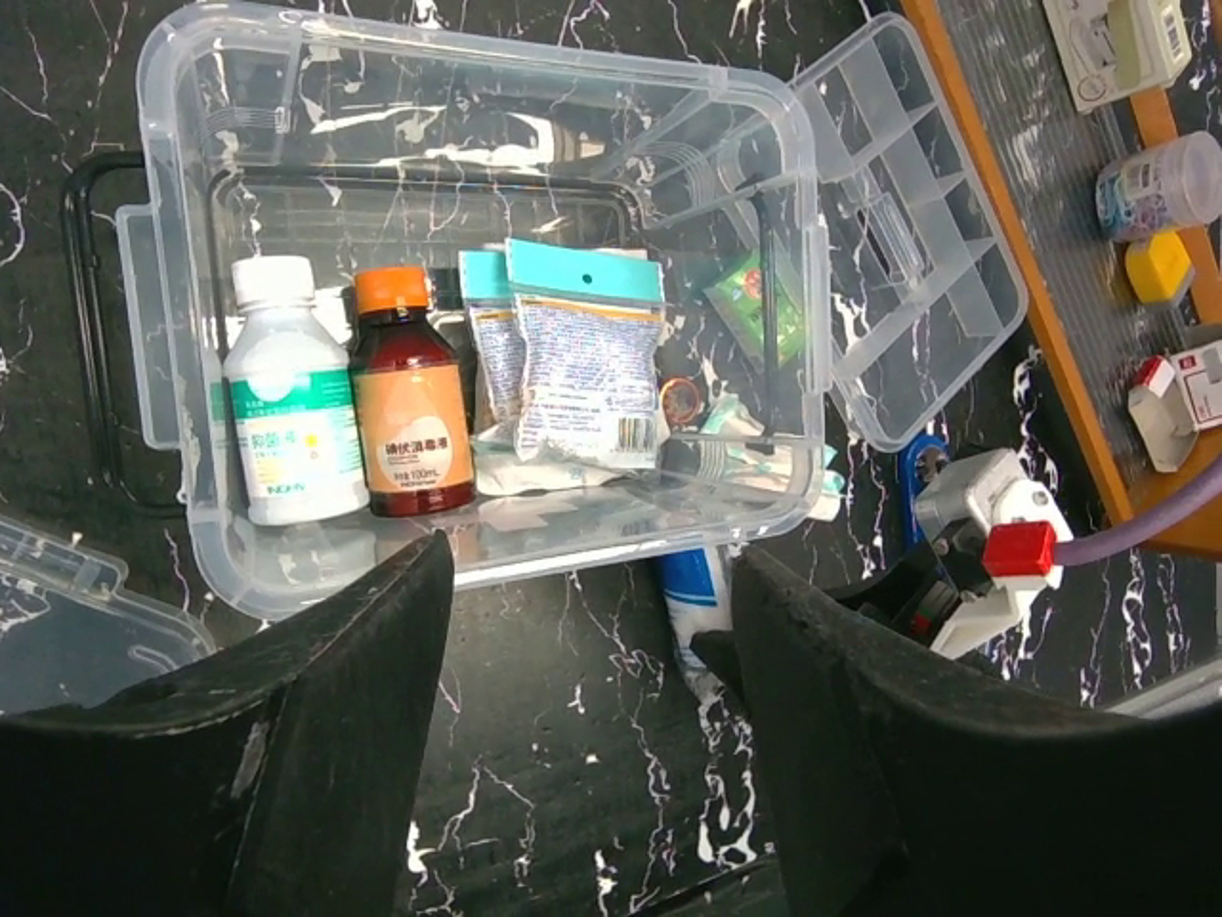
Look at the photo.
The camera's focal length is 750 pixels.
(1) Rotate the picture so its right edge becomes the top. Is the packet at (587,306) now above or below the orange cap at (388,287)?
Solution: above
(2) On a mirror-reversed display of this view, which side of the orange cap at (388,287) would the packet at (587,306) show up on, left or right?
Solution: left
